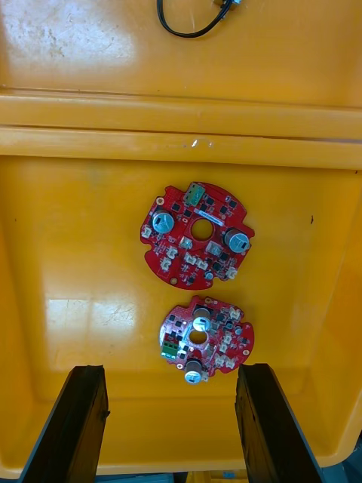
[INFO] the round red circuit board seen at (x=173, y=252) aperture needed: 8.9cm
